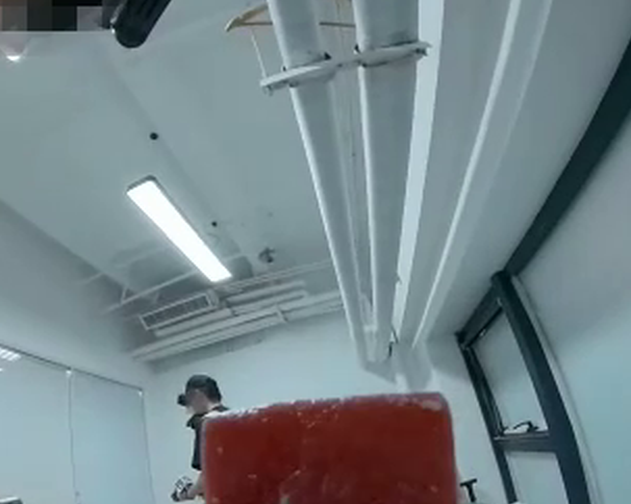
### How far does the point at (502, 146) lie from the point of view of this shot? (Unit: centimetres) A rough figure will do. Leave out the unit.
87

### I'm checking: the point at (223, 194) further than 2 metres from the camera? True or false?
true

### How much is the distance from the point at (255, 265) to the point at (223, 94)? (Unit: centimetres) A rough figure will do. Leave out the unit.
183

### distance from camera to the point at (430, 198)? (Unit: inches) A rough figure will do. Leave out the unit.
53

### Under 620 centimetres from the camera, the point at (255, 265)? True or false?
true

